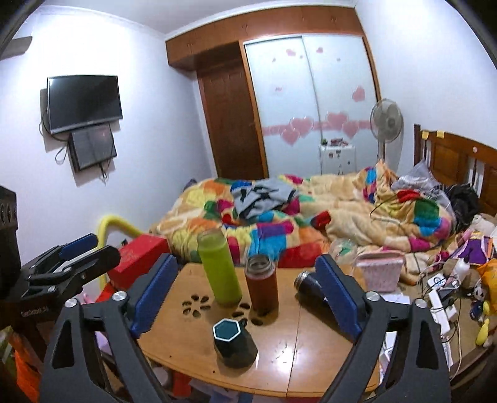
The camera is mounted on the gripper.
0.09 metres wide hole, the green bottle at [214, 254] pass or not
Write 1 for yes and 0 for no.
1
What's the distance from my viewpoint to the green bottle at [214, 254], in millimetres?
351 millimetres
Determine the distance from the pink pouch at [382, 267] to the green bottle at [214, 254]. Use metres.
0.513 metres
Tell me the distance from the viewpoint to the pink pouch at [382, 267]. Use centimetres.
46.6 centimetres
